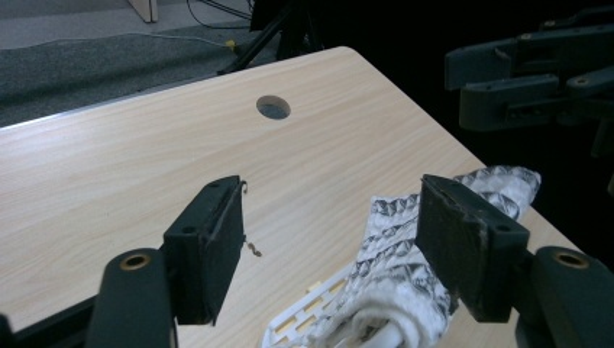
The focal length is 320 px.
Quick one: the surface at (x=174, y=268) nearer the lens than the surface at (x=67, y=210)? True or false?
True.
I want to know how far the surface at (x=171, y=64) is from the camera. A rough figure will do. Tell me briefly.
The surface at (x=171, y=64) is at a depth of 1.34 m.
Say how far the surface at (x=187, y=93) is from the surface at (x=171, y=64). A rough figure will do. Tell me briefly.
Between the surface at (x=187, y=93) and the surface at (x=171, y=64), the distance is 1.08 m.
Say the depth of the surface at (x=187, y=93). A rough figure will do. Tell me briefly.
Looking through the camera, the surface at (x=187, y=93) is about 0.41 m away.
